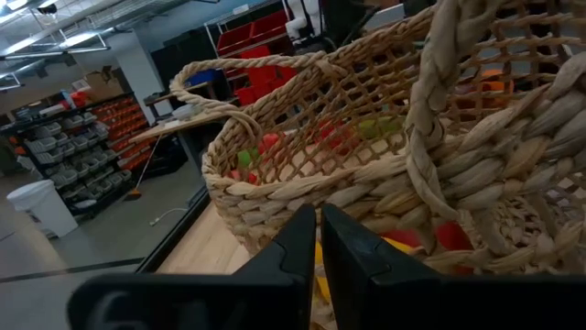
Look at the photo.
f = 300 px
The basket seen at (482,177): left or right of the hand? right
